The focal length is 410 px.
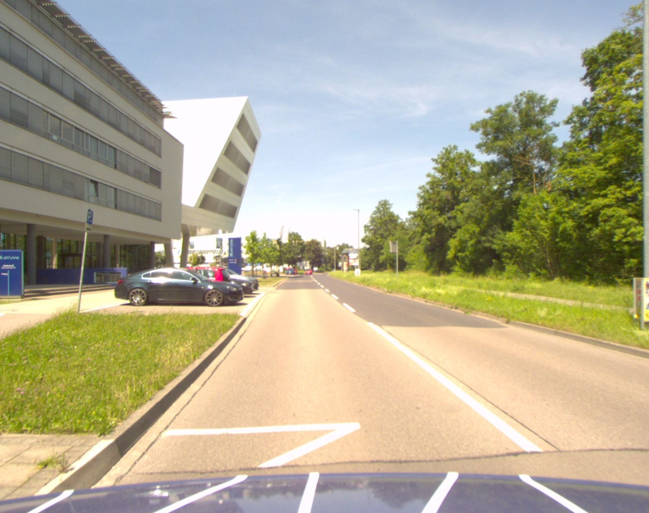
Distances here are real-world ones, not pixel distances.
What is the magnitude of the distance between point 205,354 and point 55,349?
2.50 m

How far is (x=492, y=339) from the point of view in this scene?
352 inches

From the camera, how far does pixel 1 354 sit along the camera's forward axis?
6426 mm

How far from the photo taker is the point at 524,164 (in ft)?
126

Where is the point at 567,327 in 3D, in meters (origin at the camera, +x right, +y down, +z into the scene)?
(5.39, 1.60, 9.22)

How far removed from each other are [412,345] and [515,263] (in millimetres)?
32089

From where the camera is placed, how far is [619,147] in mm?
23810

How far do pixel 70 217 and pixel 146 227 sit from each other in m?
10.9

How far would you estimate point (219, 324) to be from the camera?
33.6ft

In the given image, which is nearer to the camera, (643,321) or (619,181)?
(643,321)

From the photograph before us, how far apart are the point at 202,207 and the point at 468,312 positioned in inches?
1965

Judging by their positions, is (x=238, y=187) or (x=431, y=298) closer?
(x=431, y=298)

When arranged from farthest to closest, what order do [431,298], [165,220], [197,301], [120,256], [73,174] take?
[120,256] → [165,220] → [73,174] → [431,298] → [197,301]

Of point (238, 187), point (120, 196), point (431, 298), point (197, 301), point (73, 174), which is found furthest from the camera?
point (238, 187)

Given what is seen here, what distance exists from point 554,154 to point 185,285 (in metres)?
37.4

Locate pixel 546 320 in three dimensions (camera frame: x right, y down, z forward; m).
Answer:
(5.48, 1.59, 10.25)

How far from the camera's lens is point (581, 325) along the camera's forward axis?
9.37m

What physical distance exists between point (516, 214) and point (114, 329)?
122ft

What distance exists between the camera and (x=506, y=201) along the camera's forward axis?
1722 inches

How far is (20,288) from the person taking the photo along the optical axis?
1638 centimetres

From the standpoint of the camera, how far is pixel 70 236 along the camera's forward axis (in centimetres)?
3432

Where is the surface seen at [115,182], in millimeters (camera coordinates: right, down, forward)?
(-16934, -5948, 32918)

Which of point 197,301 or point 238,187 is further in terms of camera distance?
point 238,187
